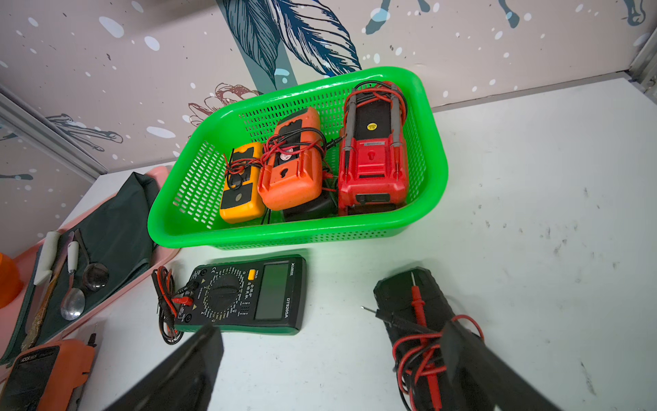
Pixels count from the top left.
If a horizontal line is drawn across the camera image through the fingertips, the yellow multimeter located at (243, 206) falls above it.
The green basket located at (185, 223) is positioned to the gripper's left.
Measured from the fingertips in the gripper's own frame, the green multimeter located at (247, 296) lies 104 mm to the left, 135 mm down and 144 mm forward.
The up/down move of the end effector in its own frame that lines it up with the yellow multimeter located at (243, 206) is 74 mm down.
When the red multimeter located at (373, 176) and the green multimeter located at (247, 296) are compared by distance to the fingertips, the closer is the red multimeter.
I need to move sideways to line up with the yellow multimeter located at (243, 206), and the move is 136 mm to the left.
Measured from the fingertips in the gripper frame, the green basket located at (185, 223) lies 216 mm to the left, 89 mm down and 229 mm forward.
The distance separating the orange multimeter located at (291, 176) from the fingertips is 212 mm.
